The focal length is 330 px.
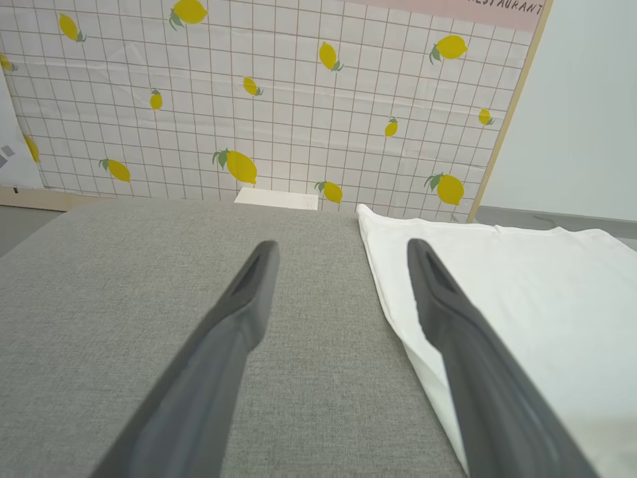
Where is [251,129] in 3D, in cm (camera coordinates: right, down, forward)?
(-17.5, -28.6, 84.3)

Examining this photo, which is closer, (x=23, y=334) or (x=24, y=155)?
(x=23, y=334)

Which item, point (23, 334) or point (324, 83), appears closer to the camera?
point (23, 334)

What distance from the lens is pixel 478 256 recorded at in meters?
0.354

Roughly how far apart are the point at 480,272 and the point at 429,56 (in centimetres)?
62.8

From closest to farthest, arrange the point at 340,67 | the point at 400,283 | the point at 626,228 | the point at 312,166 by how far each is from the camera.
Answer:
the point at 400,283 → the point at 340,67 → the point at 312,166 → the point at 626,228

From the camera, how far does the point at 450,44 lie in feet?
2.367

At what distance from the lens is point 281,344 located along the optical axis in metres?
0.240

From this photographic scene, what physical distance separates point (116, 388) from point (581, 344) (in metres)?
0.344

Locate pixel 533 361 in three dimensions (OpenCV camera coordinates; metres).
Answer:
(0.160, 0.092, 0.237)

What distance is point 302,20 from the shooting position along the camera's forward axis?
70.4cm

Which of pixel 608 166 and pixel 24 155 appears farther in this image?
pixel 608 166

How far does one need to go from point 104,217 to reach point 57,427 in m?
0.263

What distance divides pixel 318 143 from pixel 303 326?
68.7cm

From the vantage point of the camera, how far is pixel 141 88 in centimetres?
79.1

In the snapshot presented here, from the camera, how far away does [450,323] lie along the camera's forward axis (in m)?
0.080

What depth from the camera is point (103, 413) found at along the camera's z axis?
194mm

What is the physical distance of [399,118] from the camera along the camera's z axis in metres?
0.816

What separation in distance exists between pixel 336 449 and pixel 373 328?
3.65 inches

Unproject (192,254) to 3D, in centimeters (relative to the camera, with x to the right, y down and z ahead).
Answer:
(-12.5, 1.5, 32.5)

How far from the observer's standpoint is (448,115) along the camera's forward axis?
0.808 meters

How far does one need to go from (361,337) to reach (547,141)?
112.5 centimetres

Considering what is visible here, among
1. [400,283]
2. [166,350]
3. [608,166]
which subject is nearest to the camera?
[166,350]
